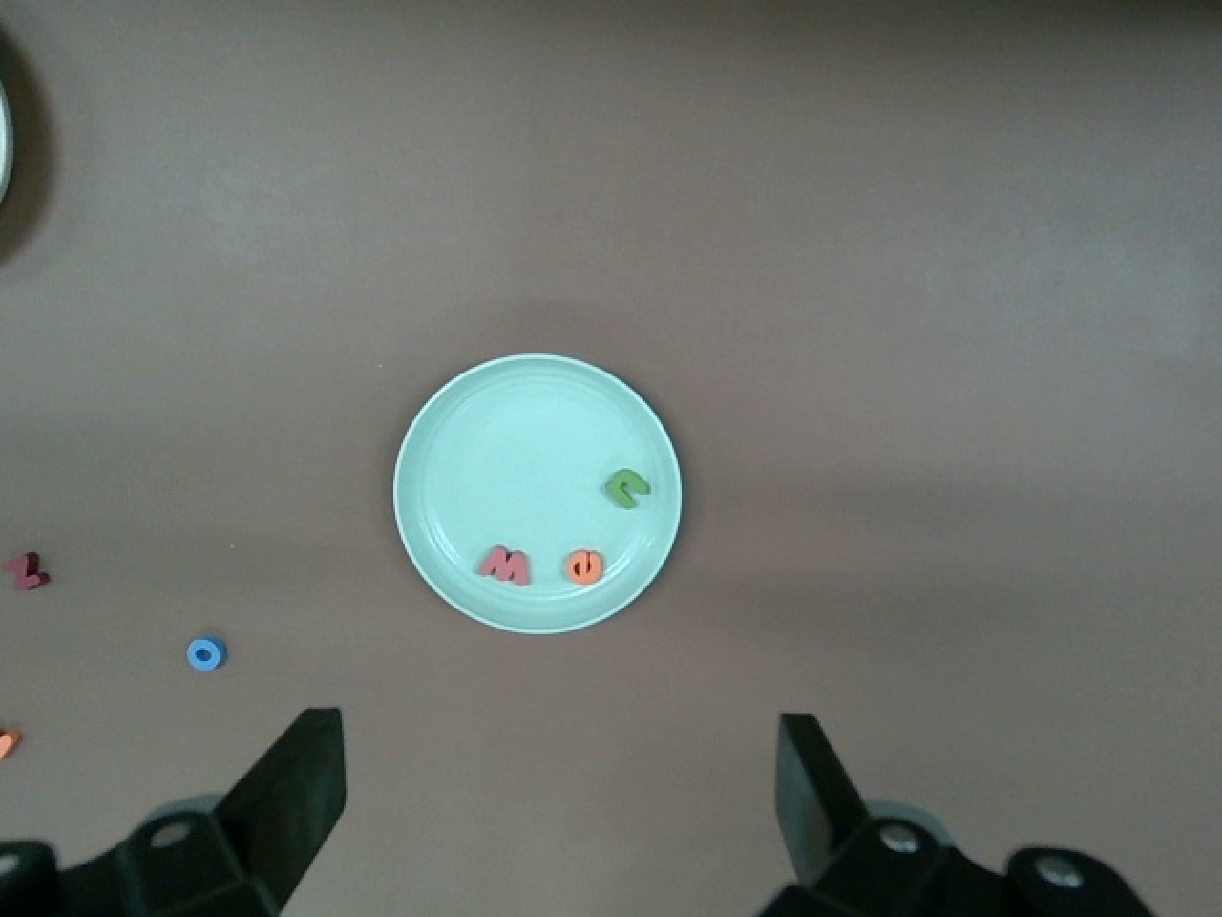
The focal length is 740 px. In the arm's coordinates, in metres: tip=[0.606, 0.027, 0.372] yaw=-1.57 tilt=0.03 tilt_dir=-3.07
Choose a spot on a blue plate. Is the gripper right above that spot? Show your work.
Blue plate: at (510, 453)
Going straight down, the gripper lands at: (593, 468)
Offset right in the image ≈ -0.059 m
Offset up in the image ≈ 0.011 m
Image right, in the arm's axes = (cos(yaw), sin(yaw)) = (cos(-1.57), sin(-1.57)) = (0.001, -1.000)
Image up, in the arm's axes = (-sin(yaw), cos(yaw)) = (1.000, 0.001)
Move = offset right · image right + offset up · image up = -0.059 · (0.001, -1.000) + 0.011 · (1.000, 0.001) = (0.011, 0.059) m
Target = tip + move = (0.606, 0.027) + (0.011, 0.059) = (0.617, 0.086) m
Length of the move = √(0.011² + 0.059²) = 0.060 m
Lined up (within 0.02 m)? 0.060 ≥ 0.02, so no
